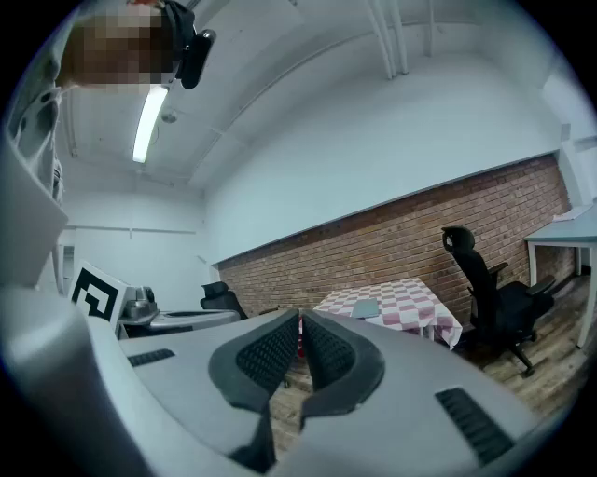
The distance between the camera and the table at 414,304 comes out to 58 centimetres.
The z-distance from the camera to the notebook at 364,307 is 76 centimetres.
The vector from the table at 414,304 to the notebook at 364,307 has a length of 29 centimetres.
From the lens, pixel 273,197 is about 166 centimetres away.
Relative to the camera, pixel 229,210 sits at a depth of 221 centimetres.
